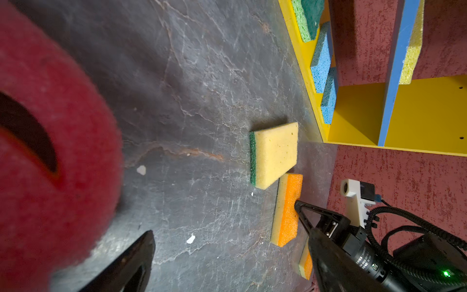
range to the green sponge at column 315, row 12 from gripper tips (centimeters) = 32.3
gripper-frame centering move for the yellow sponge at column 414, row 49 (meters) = 0.270 right / 0.097 up
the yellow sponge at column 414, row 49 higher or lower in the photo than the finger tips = higher
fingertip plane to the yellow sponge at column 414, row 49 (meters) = 0.208
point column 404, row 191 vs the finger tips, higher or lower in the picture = higher
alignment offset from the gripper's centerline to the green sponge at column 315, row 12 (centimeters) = 13.6 right / 14.6 up
